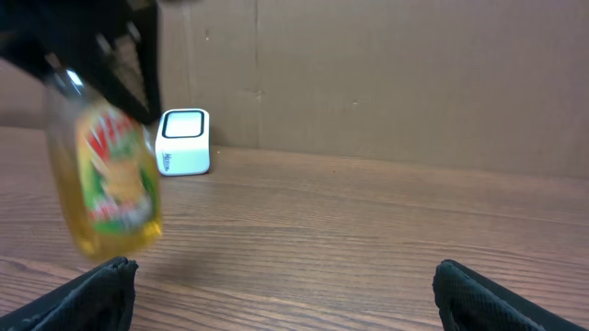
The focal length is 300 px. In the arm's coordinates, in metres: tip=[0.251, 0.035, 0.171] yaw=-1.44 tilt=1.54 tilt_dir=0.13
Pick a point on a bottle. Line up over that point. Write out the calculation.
Bottle: at (98, 145)
Going straight down, the gripper lands: below the image
Gap right in the image ≈ -0.117 m
Gap up in the image ≈ 0.093 m
Image right, in the arm's axes = (cos(yaw), sin(yaw)) = (cos(-1.44), sin(-1.44)) = (0.130, -0.991)
Image up, in the arm's axes = (-sin(yaw), cos(yaw)) = (0.991, 0.130)
Move = gap right × image right + gap up × image up = -0.117 × (0.130, -0.991) + 0.093 × (0.991, 0.130) = (0.077, 0.128) m
Target = tip + move = (0.251, 0.035) + (0.077, 0.128) = (0.328, 0.163) m
Length of the move = √(0.077² + 0.128²) = 0.149 m
Lined up before the move (within 0.02 m)? 0.149 ≥ 0.02, so no
